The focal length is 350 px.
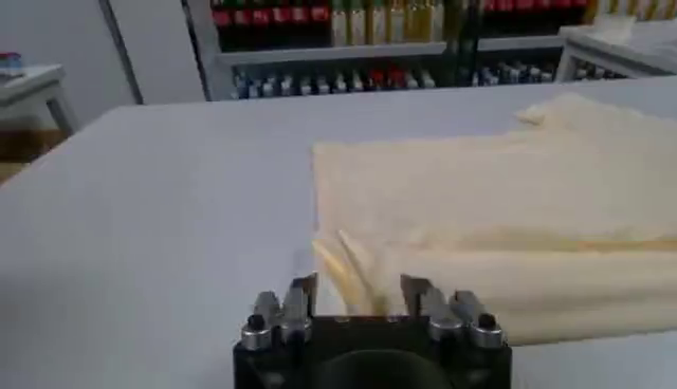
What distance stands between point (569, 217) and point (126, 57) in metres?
2.213

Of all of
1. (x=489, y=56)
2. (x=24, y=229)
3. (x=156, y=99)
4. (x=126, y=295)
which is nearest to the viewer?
(x=126, y=295)

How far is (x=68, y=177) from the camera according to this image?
0.441 meters

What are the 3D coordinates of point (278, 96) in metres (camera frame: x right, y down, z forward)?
(-0.247, -0.416, 1.414)

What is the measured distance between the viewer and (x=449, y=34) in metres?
1.301

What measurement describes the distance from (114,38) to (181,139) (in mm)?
1776

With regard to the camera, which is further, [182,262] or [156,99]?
[156,99]

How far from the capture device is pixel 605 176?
1.311 ft

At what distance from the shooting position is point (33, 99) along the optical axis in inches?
35.94

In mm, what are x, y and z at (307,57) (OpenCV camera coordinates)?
(-123, -539, 1325)

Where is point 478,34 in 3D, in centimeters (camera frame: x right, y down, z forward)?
(48.9, -58.1, 122.2)

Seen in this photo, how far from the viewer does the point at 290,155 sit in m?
0.467

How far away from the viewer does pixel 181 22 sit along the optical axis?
180.4 centimetres

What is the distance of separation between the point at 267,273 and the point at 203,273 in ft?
0.177

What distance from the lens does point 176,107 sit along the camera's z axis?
2.098 feet

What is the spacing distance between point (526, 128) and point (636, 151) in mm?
133

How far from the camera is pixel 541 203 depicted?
36.1 cm

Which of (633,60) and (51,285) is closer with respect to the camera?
(51,285)

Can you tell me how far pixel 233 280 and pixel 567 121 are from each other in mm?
531

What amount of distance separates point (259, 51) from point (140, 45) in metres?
0.989

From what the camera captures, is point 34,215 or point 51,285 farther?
point 34,215

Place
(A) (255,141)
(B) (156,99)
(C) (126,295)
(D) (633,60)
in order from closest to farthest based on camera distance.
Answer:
(C) (126,295) → (A) (255,141) → (D) (633,60) → (B) (156,99)

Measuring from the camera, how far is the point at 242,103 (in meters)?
0.648
